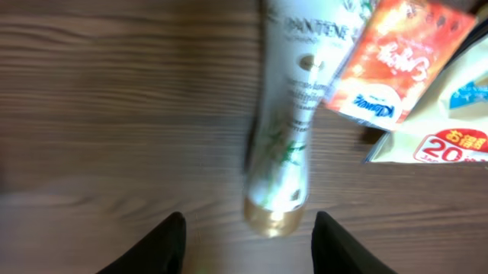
find the forward offset of the white Pantene tube from the fingertips along the gripper's pointing direction
[cm] Return JSON. -> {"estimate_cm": 7}
Work out how much the end effector should move sideways and vertically to point at the cream snack packet @ 439,136. [cm] Return JSON. Count left and down as positive. -> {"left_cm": -13, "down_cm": 0}
distance left right from fingers to the white Pantene tube? [cm] Return JSON. Use signs: + is left. -> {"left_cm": -4}
how much further forward from fingertips to the cream snack packet @ 439,136
[cm] Return JSON. -> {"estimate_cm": 7}
What's the image-vertical offset of the white Pantene tube from the gripper's line in the wrist camera? [cm] Return JSON. Count down as positive. -> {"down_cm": -7}
